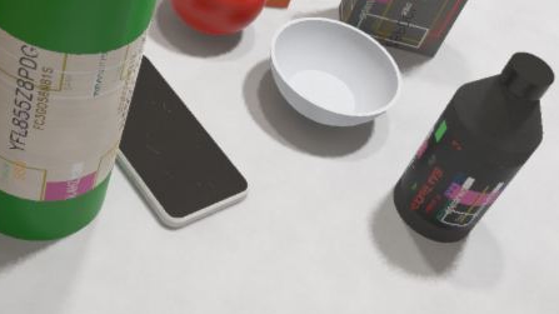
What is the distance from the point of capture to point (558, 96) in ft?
2.535

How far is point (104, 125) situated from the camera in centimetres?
45.4

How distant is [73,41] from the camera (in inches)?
15.51

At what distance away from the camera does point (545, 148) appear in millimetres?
718
